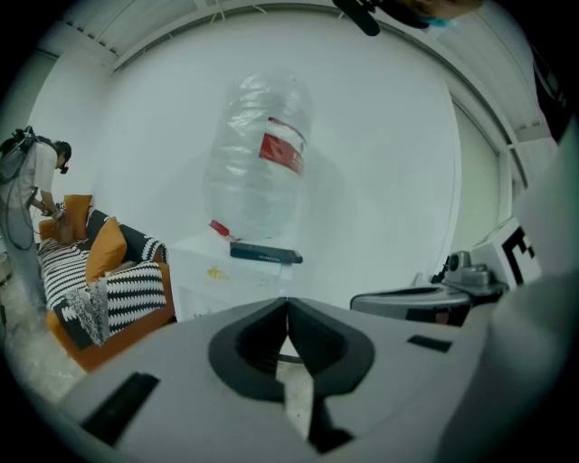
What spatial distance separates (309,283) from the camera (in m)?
0.605

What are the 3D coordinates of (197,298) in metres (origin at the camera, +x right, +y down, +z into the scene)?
(-0.249, 0.186, 0.313)

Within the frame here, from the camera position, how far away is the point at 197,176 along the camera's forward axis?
571 mm

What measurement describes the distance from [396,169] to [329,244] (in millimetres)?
477

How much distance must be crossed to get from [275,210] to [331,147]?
0.412 m

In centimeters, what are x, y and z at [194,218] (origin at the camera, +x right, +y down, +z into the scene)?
(-47.0, -6.6, 60.0)

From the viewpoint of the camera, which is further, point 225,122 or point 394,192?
point 394,192

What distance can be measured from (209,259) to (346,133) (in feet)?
2.240

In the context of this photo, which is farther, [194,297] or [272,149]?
[194,297]

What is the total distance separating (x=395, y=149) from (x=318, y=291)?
77.3cm

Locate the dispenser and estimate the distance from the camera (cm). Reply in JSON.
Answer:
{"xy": [210, 276], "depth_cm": 26.5}

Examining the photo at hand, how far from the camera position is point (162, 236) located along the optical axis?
2.042 feet

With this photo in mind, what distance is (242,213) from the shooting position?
29.4 cm

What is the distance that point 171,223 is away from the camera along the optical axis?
610 mm

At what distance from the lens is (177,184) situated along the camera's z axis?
579 millimetres

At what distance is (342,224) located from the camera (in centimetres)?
55.7

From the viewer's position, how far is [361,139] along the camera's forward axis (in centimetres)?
49.4

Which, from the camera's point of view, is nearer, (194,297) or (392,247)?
(194,297)
